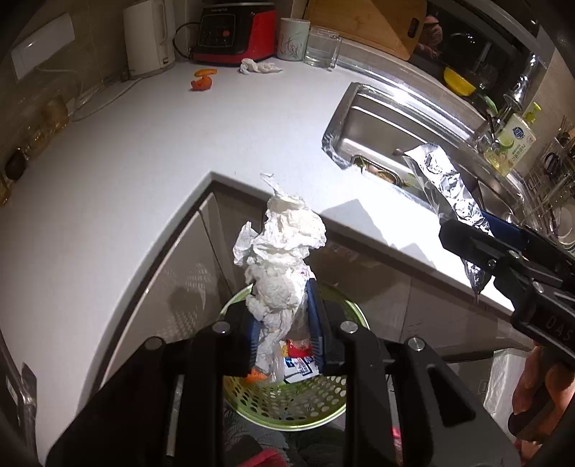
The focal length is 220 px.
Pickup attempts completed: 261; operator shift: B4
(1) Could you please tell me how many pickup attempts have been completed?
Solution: 261 pickup attempts
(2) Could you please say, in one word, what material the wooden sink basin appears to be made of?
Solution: Metal
(3) How much further away from here is the crumpled tissue at (259,66) than the foil at (445,183)? I need it in mm. Answer in JSON.
Solution: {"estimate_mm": 287}
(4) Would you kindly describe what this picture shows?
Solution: Black robotic grippers hold a crumpled white tissue over a basket and a piece of silvery foil near a sink, beside a white kitchen counter.
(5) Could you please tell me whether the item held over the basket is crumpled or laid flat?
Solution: It is crumpled.
